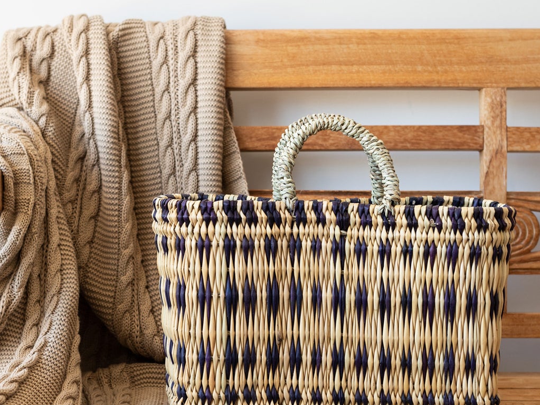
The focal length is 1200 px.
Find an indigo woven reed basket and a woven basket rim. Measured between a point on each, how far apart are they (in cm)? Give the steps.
Indigo woven reed basket: at (332, 304), depth ≈ 114.8 cm
Woven basket rim: at (329, 203), depth ≈ 113.5 cm
Offset in the image plane ≈ 9.5 cm
Depth offset = 114.8 − 113.5 = 1.3 cm
Straight-line distance = √(offset in the image plane² + depth offset²) = √(9.5² + 1.3²) = 9.6 cm
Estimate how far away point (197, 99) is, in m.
1.397
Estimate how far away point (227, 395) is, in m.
1.163
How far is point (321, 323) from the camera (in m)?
1.152
